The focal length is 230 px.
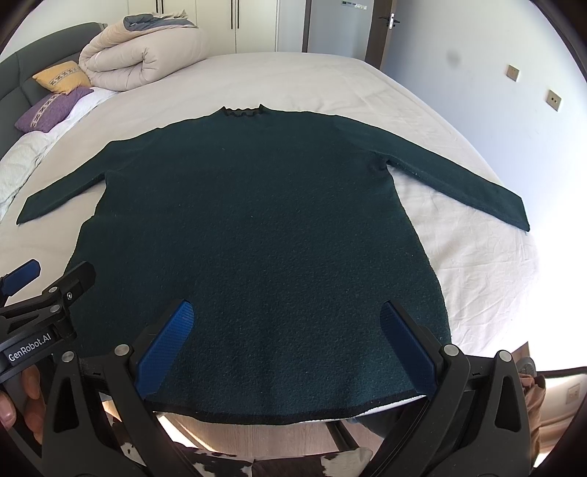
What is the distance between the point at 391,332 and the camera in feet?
0.32

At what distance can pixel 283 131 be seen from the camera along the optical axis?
45.0 cm

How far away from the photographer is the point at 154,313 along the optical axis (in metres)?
0.22

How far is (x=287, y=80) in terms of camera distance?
0.76 metres

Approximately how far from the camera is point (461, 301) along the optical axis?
0.25 m

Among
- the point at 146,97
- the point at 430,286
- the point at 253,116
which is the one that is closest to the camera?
the point at 430,286

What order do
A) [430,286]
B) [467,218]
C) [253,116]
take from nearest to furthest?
[430,286], [467,218], [253,116]

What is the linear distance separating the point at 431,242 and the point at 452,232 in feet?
0.21

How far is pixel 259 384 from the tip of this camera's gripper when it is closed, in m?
0.12

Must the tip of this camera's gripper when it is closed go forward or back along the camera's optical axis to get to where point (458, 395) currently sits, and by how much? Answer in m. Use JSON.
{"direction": "back", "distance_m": 0.085}

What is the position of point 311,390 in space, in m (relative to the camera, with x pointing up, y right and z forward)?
(-0.147, 0.019, 0.186)

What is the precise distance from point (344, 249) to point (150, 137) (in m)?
0.51

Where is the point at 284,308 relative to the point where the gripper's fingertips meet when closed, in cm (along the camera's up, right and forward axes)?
(-3.6, -0.8, 10.8)

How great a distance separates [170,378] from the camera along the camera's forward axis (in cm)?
17.7

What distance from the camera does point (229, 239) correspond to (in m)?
0.29

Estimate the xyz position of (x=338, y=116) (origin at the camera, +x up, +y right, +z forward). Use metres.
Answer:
(0.318, 0.122, 0.515)

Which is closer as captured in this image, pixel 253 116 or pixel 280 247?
pixel 280 247

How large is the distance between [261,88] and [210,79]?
1.071 ft

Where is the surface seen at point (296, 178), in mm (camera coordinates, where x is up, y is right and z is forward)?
(101, 8, 363)

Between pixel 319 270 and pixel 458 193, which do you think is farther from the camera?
pixel 458 193

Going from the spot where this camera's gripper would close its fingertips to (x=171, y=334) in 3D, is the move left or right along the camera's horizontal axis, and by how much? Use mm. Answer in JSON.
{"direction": "left", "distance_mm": 55}

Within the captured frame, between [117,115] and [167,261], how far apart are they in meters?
0.83

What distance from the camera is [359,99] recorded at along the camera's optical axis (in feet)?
2.14

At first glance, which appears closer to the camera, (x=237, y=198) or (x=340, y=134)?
(x=237, y=198)

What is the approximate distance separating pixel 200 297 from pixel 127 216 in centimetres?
19.7

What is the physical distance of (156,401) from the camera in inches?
6.24

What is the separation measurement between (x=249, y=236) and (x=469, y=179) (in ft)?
1.70
